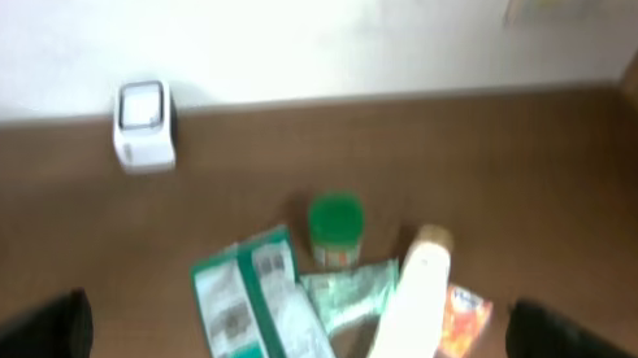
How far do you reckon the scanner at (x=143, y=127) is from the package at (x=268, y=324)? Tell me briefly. The 3D distance between the scanner at (x=143, y=127) and the package at (x=268, y=324) comes to 36.0 cm.
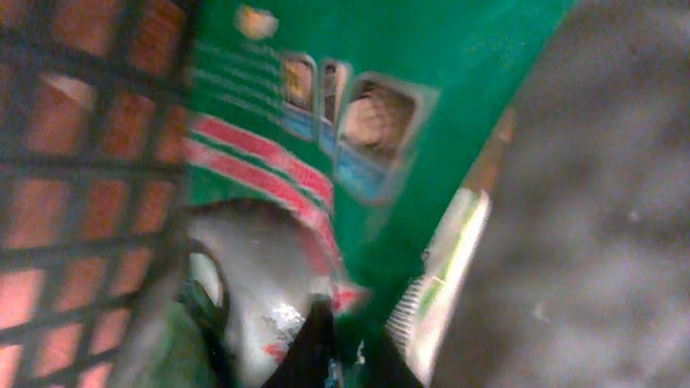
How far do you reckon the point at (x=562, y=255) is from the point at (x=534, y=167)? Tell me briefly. The 3D distance between the point at (x=562, y=255) and the point at (x=534, y=167) comes to 3.8 cm.
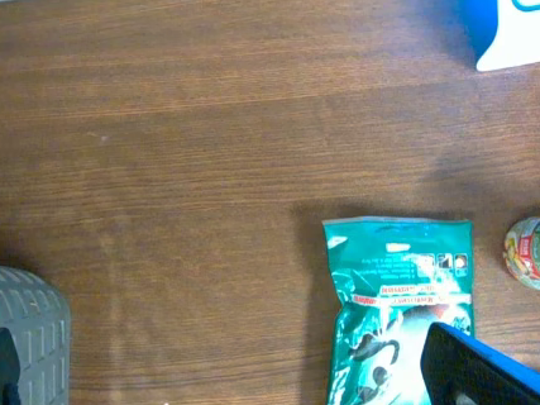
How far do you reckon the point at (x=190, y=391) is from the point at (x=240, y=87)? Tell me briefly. The 3D distance between the point at (x=190, y=391) and the point at (x=240, y=87) comes to 29.7 cm.
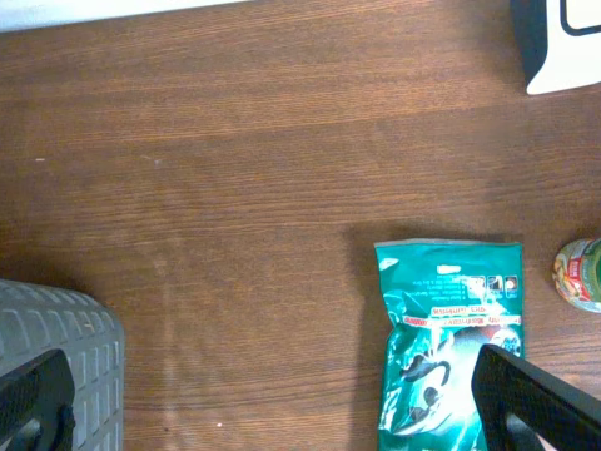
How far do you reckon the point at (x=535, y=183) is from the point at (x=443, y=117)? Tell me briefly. The 3D distance between the point at (x=535, y=183) and the point at (x=443, y=117) comes to 10.9 cm.
